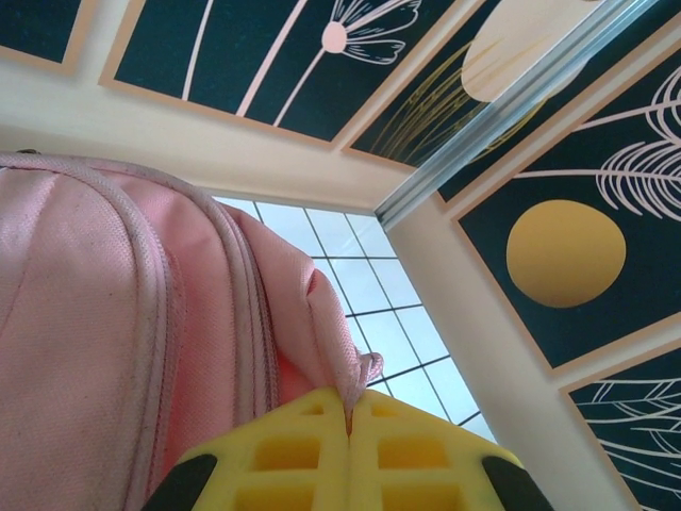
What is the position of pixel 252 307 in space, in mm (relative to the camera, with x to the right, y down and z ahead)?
(-26, 15, 128)

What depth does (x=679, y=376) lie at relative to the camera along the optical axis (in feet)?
1.930

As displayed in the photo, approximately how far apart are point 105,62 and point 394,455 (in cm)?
43.8

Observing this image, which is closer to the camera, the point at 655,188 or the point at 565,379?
the point at 655,188

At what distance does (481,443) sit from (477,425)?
667mm

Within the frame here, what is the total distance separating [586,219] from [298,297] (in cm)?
68.5

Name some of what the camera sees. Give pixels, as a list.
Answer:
- bag (106, 319)

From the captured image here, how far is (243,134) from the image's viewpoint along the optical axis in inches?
21.18

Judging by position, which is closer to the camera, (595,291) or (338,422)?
(338,422)

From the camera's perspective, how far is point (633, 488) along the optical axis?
2.034 ft

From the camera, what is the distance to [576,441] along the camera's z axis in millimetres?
669

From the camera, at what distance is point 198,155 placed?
535mm

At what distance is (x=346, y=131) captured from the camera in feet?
2.045

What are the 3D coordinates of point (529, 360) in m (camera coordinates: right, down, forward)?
(0.327, 0.176, 0.718)

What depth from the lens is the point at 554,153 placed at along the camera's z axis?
692 mm

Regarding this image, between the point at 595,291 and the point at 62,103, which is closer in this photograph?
the point at 62,103

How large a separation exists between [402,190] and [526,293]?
0.307 m

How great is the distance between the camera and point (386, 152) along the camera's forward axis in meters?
0.721
